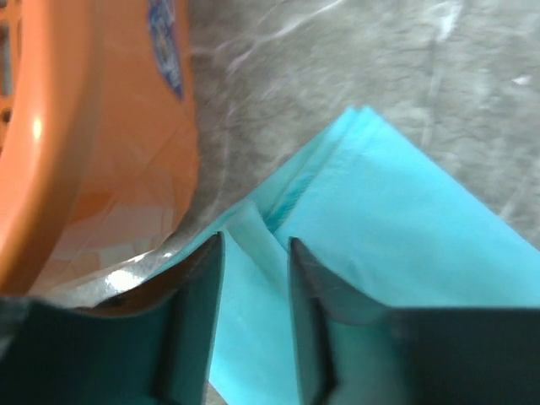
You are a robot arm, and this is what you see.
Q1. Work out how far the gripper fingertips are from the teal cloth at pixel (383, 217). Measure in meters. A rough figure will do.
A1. It measures 0.11 meters.

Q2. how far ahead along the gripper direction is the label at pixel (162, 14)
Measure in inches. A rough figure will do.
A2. Something like 4 inches.

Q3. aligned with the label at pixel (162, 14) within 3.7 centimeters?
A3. no

